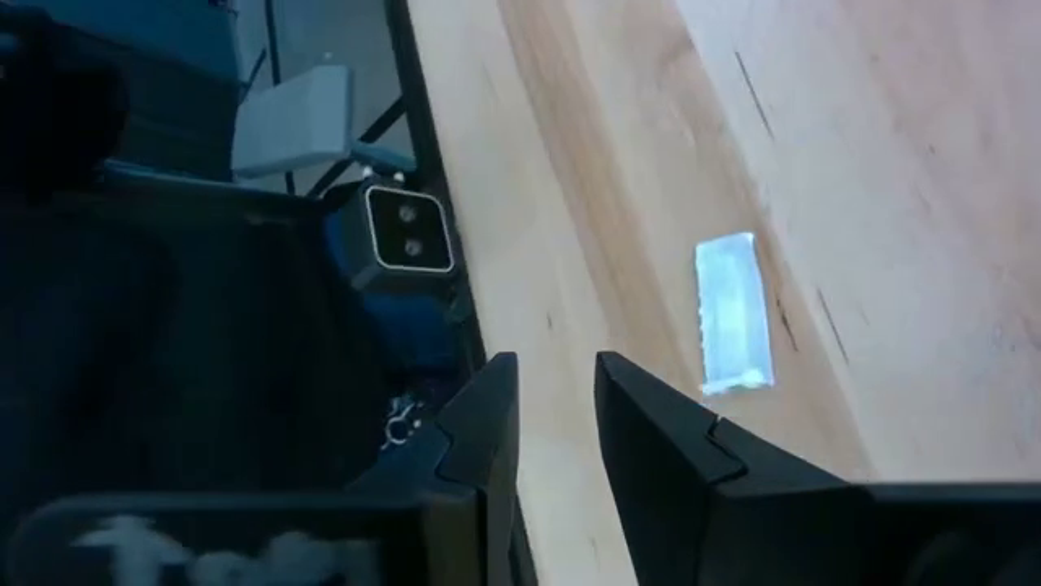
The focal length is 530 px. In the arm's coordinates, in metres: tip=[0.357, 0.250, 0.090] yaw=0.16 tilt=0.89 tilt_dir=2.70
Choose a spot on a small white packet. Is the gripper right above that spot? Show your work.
Small white packet: at (732, 310)
Going straight down, the gripper lands at: (754, 367)
Offset right in the image ≈ -0.006 m
Offset up in the image ≈ 0.019 m
Image right, in the arm's axes = (cos(yaw), sin(yaw)) = (cos(0.16), sin(0.16)) = (0.987, 0.159)
Image up, in the arm's axes = (-sin(yaw), cos(yaw)) = (-0.159, 0.987)
Move = offset right · image right + offset up · image up = -0.006 · (0.987, 0.159) + 0.019 · (-0.159, 0.987) = (-0.009, 0.018) m
New position = tip + move = (0.357, 0.250) + (-0.009, 0.018) = (0.348, 0.268) m
Distance to move = √((-0.009)² + 0.018²) = 0.02012 m
Lined up (within 0.02 m)? 0.02012 ≥ 0.02, so no
